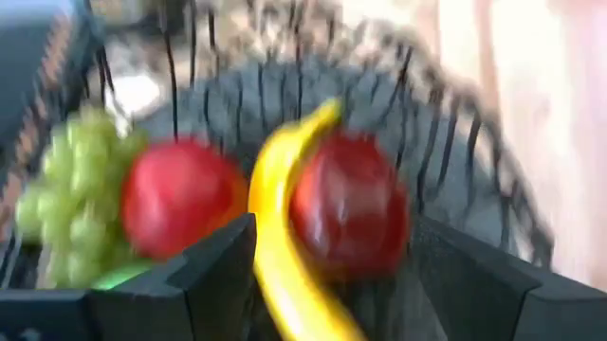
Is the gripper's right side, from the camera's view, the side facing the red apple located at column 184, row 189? no
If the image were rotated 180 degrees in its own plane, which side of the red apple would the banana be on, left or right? left
